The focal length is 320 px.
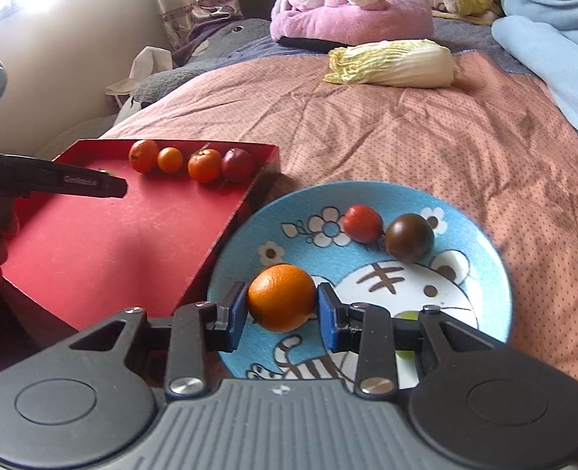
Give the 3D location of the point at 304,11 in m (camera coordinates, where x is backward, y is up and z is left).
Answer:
(-0.576, 0.482, -0.036)

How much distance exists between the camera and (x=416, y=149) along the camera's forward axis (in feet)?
1.03

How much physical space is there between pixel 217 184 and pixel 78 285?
0.17m

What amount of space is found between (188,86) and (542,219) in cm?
58.4

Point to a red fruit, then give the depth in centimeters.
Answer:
(363,222), 24.0 centimeters

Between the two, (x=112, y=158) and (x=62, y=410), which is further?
(x=112, y=158)

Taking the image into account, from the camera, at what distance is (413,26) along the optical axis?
478 mm

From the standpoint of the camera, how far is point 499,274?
7.27 inches

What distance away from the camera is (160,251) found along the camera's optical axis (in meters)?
0.27

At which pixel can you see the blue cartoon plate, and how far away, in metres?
(476, 246), 0.210 metres

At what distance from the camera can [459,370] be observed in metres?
0.06

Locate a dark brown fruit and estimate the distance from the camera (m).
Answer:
(408, 238), 0.219 m

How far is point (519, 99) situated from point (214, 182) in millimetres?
439

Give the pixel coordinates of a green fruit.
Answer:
[407,316]

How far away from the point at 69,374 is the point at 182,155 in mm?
322

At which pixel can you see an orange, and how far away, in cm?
(282, 303), 12.5 cm

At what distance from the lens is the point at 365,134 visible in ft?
1.17

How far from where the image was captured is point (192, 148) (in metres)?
0.35

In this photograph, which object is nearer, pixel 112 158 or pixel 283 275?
pixel 283 275

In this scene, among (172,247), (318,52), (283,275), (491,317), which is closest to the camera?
(283,275)

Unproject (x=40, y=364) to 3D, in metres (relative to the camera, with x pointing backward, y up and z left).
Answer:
(-0.052, -0.031, 0.056)

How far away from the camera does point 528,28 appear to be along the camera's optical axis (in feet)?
1.29
